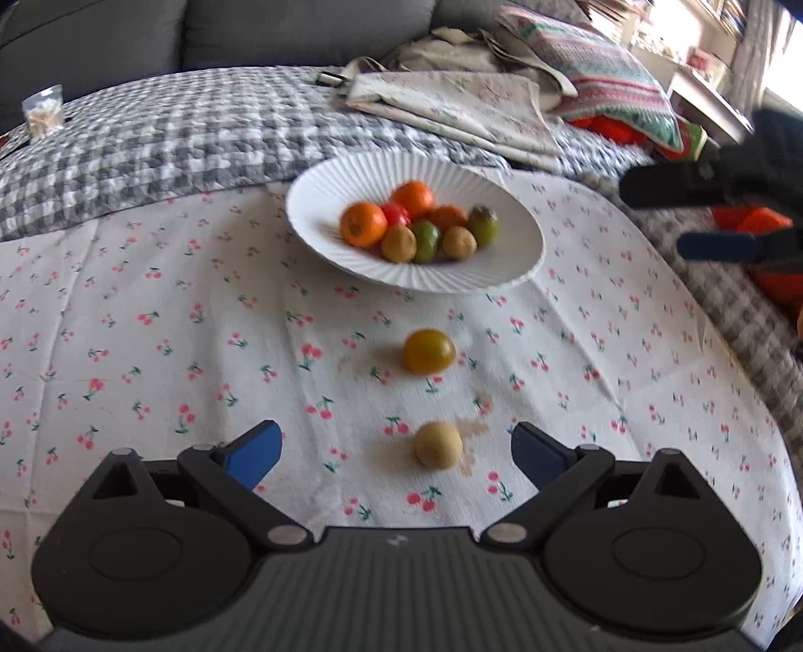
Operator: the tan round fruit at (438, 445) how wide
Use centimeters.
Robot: 2.8 cm
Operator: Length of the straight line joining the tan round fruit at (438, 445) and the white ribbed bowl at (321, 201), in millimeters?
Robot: 223 mm
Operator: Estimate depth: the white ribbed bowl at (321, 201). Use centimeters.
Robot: 30.0 cm
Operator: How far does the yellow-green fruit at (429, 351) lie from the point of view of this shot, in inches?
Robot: 8.9 in
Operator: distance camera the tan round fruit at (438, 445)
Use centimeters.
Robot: 18.6 cm
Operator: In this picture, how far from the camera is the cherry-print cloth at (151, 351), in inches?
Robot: 8.3 in
